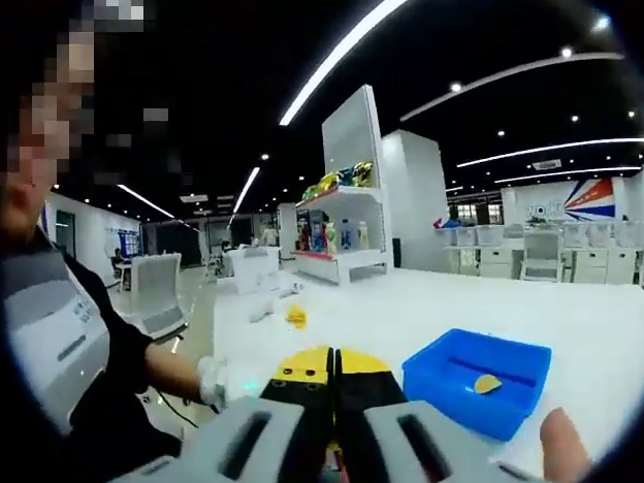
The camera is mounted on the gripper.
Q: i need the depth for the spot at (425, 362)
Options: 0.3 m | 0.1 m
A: 0.3 m
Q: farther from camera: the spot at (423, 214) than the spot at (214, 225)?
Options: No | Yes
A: No
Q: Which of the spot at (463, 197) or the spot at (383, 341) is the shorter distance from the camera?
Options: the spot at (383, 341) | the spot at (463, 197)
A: the spot at (383, 341)
